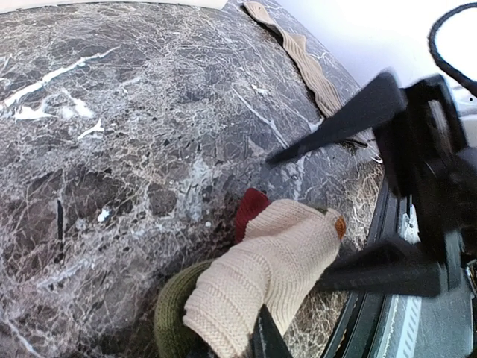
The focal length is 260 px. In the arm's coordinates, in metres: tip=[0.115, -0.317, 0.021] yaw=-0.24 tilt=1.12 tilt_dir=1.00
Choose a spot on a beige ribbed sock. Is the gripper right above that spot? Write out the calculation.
Beige ribbed sock: at (270, 270)
Spot straight below the gripper: (238, 315)
Gap right in the image ≈ 0.003 m
Gap up in the image ≈ 0.015 m
Image right, in the arm's axes = (cos(yaw), sin(yaw)) = (cos(-0.24), sin(-0.24)) = (0.971, -0.238)
Image up, in the arm's axes = (-sin(yaw), cos(yaw)) = (0.238, 0.971)
Move = gap right × image right + gap up × image up = 0.003 × (0.971, -0.238) + 0.015 × (0.238, 0.971) = (0.006, 0.014) m
Target = tip + move = (0.115, -0.317) + (0.006, 0.014) = (0.121, -0.303) m
Length of the move = √(0.006² + 0.014²) = 0.015 m
Lined up (within 0.02 m)? 0.015 < 0.02, so yes
